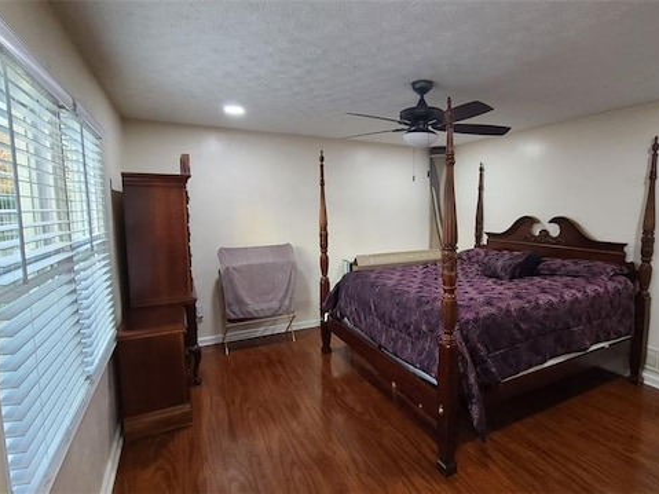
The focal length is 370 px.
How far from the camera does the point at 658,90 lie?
8.06ft

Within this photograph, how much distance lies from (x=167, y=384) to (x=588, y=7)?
3.09m

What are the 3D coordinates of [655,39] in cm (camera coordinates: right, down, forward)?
(164, -105, 170)

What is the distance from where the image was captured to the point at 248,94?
279cm

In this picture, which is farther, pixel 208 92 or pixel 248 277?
pixel 248 277

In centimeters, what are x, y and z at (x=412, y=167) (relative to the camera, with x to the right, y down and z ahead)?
(117, -111, 508)

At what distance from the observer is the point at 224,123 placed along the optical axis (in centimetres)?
380

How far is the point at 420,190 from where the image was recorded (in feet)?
17.0

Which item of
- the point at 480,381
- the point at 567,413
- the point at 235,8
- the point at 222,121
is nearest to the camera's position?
the point at 235,8

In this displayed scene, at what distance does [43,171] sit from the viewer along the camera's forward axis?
144 cm

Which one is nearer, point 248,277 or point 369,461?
point 369,461

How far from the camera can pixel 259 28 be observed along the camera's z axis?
1.78 meters

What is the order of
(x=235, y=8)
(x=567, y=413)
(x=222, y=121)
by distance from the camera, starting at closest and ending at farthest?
(x=235, y=8)
(x=567, y=413)
(x=222, y=121)

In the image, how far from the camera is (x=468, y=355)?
6.88ft

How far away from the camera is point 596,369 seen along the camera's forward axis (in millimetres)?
3164

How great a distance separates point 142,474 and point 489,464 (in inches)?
77.6

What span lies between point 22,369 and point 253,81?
2019mm

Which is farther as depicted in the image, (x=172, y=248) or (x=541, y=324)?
(x=172, y=248)

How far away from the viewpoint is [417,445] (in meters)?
2.28

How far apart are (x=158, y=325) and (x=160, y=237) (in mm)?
662

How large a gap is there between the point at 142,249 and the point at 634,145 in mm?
4029

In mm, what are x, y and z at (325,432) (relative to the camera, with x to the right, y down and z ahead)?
(-14, 1230, 2474)

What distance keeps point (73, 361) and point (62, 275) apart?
35 cm
